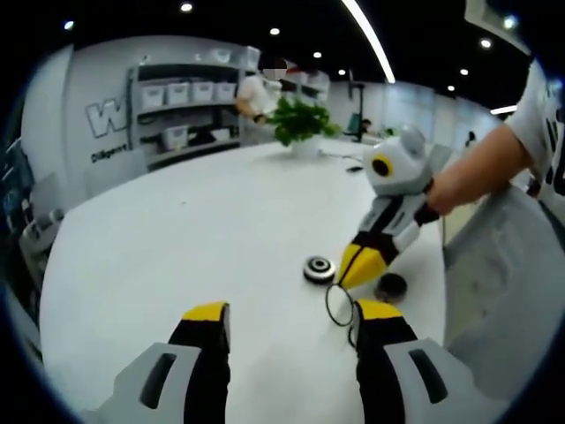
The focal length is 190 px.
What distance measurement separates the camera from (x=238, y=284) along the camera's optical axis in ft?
0.743

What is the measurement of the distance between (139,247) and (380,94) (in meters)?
5.651

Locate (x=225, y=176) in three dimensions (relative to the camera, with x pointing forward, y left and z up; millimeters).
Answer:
(645, 229, 149)

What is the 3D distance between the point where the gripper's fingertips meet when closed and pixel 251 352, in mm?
90

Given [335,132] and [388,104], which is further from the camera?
[388,104]

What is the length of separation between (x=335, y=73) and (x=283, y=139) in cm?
508.7

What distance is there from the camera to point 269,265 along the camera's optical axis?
261 mm

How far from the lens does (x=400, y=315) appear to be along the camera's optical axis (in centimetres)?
7.5

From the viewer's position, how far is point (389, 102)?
3775 millimetres

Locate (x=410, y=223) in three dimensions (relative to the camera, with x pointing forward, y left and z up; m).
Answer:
(0.160, -0.121, -0.007)

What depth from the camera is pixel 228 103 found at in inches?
78.41

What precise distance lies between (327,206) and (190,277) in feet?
1.073

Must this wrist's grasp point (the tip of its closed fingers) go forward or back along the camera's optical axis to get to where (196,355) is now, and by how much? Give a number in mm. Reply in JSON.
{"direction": "back", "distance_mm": 62}

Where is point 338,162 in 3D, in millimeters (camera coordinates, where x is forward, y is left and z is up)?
(864, -243, 268)

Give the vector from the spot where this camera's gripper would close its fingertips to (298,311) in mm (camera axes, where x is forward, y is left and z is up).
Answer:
(79, -8, -48)

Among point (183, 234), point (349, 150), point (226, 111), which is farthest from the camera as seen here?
point (226, 111)

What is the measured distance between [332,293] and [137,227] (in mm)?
427

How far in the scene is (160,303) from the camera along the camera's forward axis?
181 millimetres

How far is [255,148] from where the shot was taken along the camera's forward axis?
1.209 m

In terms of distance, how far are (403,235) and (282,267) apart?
165mm

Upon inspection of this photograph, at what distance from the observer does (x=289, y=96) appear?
9.807ft

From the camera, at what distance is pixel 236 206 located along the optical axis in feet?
1.401

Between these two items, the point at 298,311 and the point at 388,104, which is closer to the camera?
the point at 298,311

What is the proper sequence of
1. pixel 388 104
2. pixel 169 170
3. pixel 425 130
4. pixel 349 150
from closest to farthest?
pixel 169 170
pixel 349 150
pixel 425 130
pixel 388 104

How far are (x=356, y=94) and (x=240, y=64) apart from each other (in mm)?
3433

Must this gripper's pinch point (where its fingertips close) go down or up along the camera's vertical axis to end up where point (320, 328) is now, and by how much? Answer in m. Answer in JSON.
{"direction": "down", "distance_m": 0.060}

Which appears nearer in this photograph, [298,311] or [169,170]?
[298,311]
